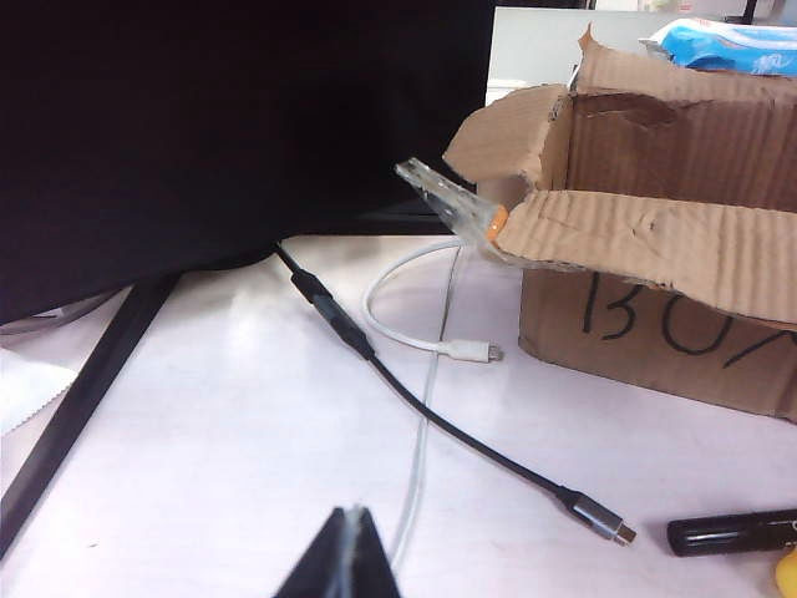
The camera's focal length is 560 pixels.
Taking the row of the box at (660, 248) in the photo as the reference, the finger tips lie below it.
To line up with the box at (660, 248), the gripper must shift right.
